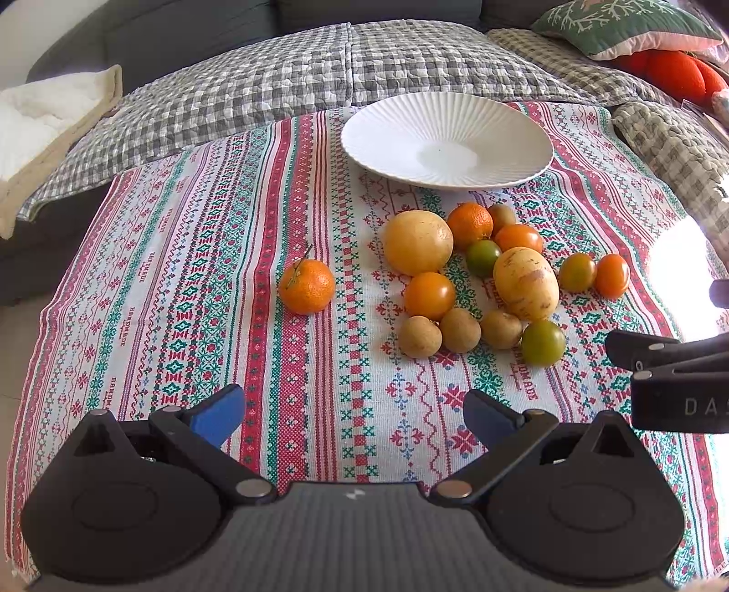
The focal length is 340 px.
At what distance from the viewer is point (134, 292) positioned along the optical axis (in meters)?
0.277

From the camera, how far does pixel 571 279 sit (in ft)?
0.683

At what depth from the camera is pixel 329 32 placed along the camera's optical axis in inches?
23.65

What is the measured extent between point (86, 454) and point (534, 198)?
1.138ft

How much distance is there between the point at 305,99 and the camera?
15.86 inches

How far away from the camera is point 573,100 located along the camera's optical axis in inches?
13.34

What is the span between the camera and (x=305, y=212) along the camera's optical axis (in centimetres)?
28.7

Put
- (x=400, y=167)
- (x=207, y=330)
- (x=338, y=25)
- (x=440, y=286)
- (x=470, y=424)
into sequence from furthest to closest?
(x=338, y=25) → (x=400, y=167) → (x=207, y=330) → (x=440, y=286) → (x=470, y=424)

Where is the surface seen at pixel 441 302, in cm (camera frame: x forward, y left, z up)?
(20.6, -5.4, 0.6)

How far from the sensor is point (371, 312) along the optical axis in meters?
0.226

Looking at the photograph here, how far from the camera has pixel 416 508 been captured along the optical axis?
0.055 m

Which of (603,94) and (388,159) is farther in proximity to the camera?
(603,94)

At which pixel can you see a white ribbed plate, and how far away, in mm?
[387,137], 324 mm

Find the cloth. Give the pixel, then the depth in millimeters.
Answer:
(182, 296), 264 millimeters

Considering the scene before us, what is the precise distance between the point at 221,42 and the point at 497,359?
3.328 feet

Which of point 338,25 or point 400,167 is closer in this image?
point 400,167

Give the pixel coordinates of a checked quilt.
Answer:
[283, 78]

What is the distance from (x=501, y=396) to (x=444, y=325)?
0.056 m

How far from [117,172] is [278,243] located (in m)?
0.424

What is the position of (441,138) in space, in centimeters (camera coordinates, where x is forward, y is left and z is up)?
(33.3, -9.7, 19.2)
